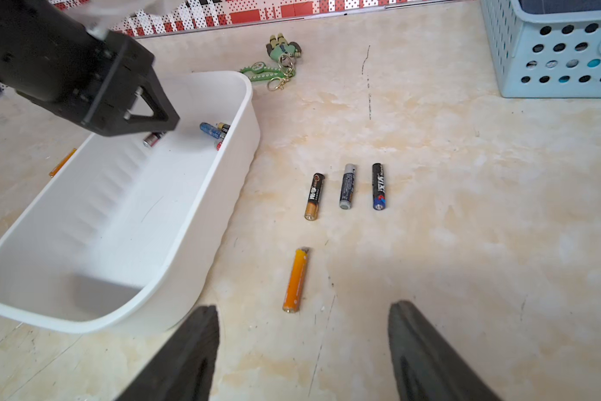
> Is the separation between the white storage tray at (x=102, y=259) and the tool tip below 19 cm?
(A) No (B) Yes
A
> In 3D, how far are the fingertips from the light-blue basket at (x=552, y=59)?
(A) 30.1 cm (B) 15.7 cm
A
> How long is a straight line from the fingertips to the orange battery at (x=301, y=255)?
(A) 13.7 cm (B) 6.2 cm (C) 2.8 cm
A
